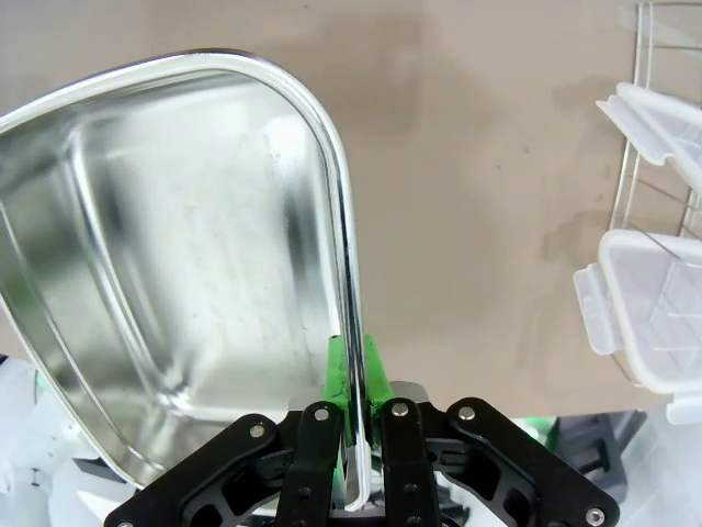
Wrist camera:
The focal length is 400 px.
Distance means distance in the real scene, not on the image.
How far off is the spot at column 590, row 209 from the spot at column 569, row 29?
0.150 meters.

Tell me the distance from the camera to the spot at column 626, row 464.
1.561 meters.

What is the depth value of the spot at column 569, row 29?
0.228 meters.

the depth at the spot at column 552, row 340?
0.361 meters.

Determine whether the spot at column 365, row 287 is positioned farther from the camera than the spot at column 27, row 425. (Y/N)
N.

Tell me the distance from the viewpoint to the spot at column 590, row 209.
0.295 meters.

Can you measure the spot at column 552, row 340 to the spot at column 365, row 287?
0.197 meters.

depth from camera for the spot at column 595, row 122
0.261 meters.

